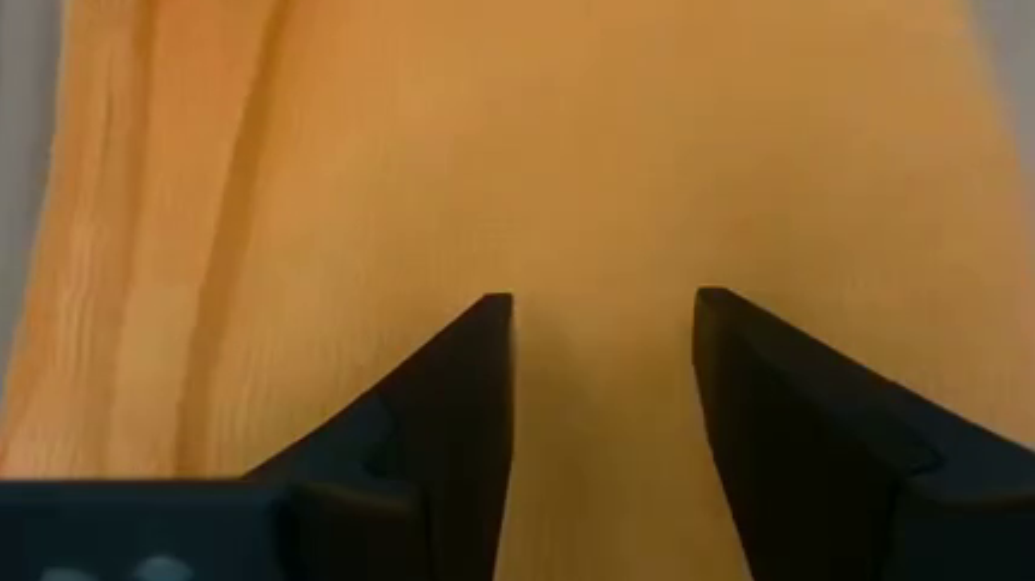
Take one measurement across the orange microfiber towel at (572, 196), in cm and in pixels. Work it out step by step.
Physical size ≈ 16.6 cm
Opposite edges: (40, 241), (1016, 160)
Size in pixels = √((1016 − 40)² + (241 − 160)²) = 979 px
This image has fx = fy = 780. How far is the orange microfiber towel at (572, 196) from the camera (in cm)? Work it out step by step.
Depth = focal length × physical size ÷ size in pixels = 780 × 16.6 ÷ 979 = 13.2 cm
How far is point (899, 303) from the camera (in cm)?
12.2
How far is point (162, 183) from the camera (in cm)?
13.4
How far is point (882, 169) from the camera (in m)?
0.130
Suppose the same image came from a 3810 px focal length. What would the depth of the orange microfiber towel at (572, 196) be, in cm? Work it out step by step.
Depth = focal length × physical size ÷ size in pixels = 3810 × 16.6 ÷ 979 = 64.6 cm
